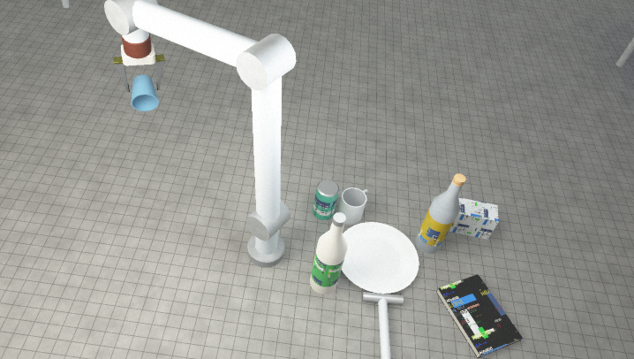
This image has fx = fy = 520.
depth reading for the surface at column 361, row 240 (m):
1.54
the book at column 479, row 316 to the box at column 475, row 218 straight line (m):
0.29
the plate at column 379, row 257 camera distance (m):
1.51
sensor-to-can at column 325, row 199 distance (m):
1.50
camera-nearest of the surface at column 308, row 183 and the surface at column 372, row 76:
surface at column 308, row 183
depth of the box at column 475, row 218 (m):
1.55
